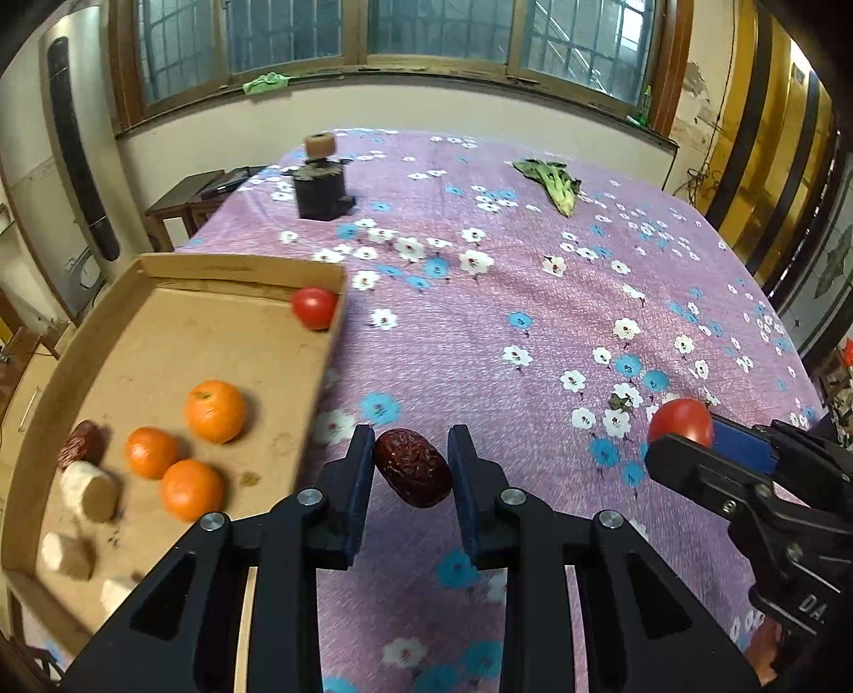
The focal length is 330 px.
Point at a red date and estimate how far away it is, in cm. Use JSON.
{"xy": [411, 474], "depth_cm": 10.4}
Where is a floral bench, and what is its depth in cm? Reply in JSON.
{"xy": [480, 341], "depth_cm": 23.0}
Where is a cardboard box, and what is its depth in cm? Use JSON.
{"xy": [325, 352], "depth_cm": 17.3}
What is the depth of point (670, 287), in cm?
29.7
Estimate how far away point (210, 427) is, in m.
0.148
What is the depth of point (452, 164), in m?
0.457
